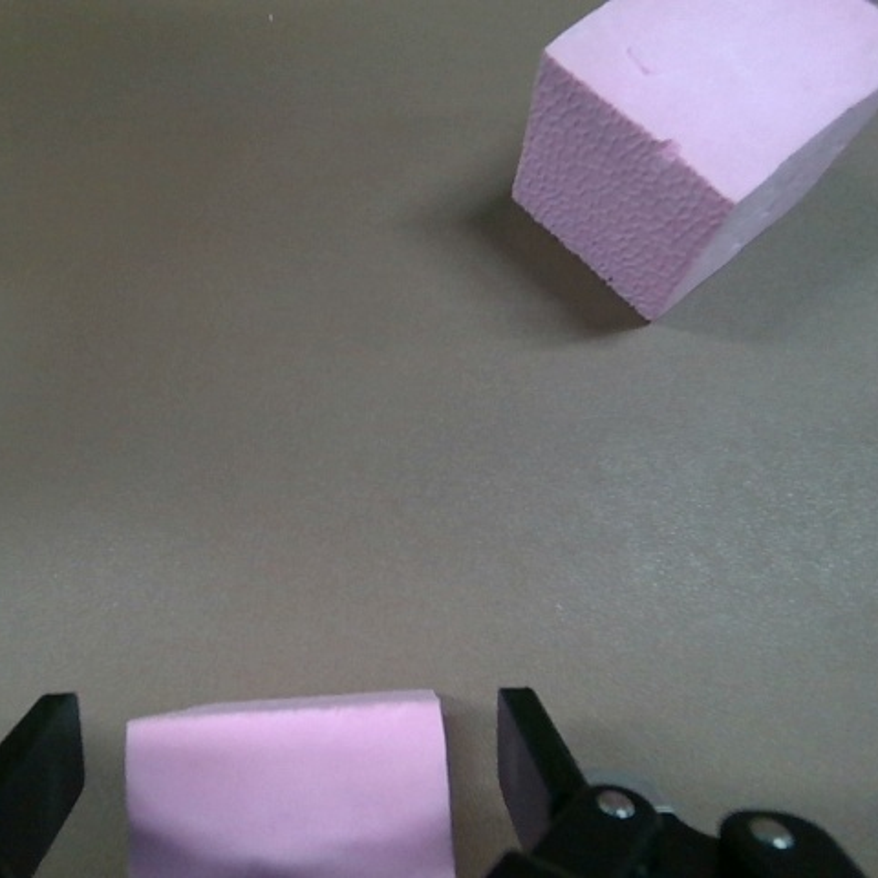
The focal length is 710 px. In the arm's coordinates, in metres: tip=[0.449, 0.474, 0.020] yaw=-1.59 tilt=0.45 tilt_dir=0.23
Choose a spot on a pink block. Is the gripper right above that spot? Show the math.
Pink block: at (308, 787)
Spot straight below the gripper: (292, 699)
Error right in the image ~ 0.009 m
Error up in the image ~ -0.014 m
Image right, in the arm's axes = (cos(yaw), sin(yaw)) = (cos(-1.59), sin(-1.59)) = (-0.019, -1.000)
Image up, in the arm's axes = (-sin(yaw), cos(yaw)) = (1.000, -0.019)
Move = error right * image right + error up * image up = 0.009 * (-0.019, -1.000) + (-0.014) * (1.000, -0.019) = (-0.014, -0.009) m
Target = tip + move = (0.449, 0.474) + (-0.014, -0.009) = (0.435, 0.465) m
Length of the move = sqrt((-0.014)**2 + (-0.009)**2) = 0.017 m
Lined up (within 0.02 m)? 0.017 < 0.02, so yes
